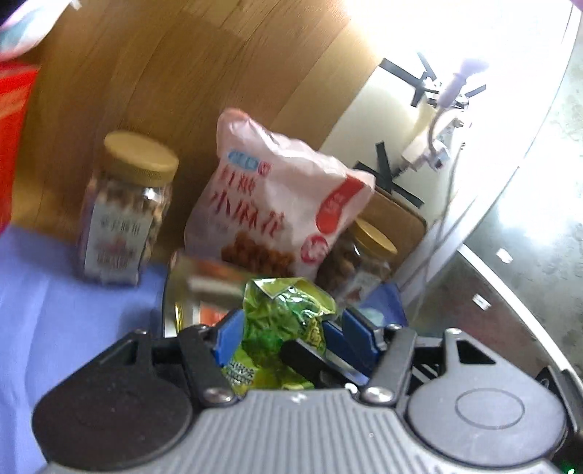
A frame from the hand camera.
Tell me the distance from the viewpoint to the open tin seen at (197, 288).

It's 9.9 in away.

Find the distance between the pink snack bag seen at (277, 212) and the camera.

12.7 in.

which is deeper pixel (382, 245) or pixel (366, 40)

Pixel (382, 245) lies farther out.

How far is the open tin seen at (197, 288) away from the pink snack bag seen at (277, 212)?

Roughly 5.2 in.

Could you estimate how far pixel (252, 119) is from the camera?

Roughly 12.0 in.

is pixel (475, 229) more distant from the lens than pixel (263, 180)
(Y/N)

Y.

